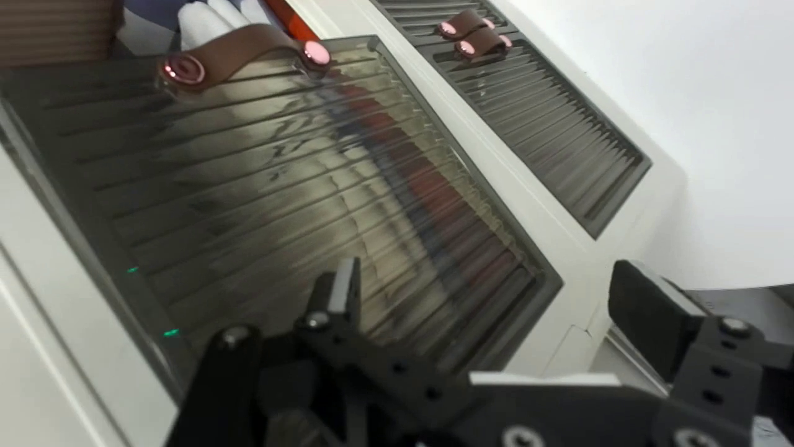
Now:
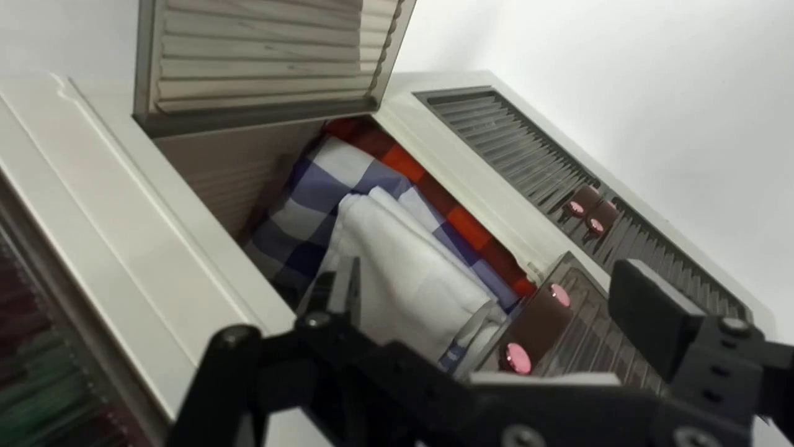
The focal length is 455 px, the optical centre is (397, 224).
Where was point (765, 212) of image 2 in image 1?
[682, 51]
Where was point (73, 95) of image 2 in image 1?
out of view
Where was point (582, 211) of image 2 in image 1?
[453, 32]
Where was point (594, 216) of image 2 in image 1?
[468, 39]
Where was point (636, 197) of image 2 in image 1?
[553, 44]
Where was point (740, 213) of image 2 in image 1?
[657, 55]
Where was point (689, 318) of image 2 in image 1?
on the gripper
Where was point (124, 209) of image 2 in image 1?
out of view
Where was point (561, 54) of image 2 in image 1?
out of view
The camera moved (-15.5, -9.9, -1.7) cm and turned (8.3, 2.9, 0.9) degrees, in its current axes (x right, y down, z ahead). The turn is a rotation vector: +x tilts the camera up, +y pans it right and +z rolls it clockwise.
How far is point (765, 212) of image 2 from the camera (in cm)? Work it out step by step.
Match in image 1: (682, 51)
Lens distortion: small
Without the rotation = (682, 51) rotated by (-8.3, -2.9, -0.9) degrees = (638, 123)
Shift in x = 638 − 765 = -127 px
Pixels from centre = 638 − 397 = 241 px
Depth = (focal length × move right − pixels from centre × move ahead) ÷ shift = (455 × (-15.5) − 241 × (-1.7)) ÷ (-127) = (-7052.5 − (-409.7)) ÷ (-127) = -6642.8 ÷ (-127) = 52.3 cm
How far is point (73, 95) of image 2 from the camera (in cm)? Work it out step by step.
Match in image 1: out of view, so can't triangulate
Estimated depth ≈ 23.1 cm
